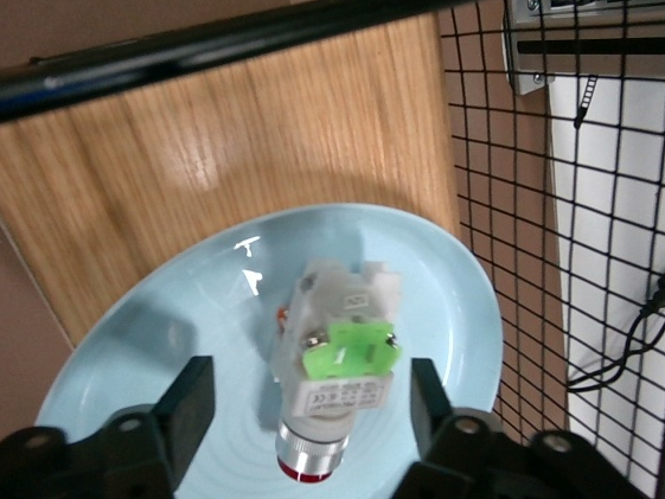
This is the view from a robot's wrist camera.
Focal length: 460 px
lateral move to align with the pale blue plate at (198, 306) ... 1.5 in left
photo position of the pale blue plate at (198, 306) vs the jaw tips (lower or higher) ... higher
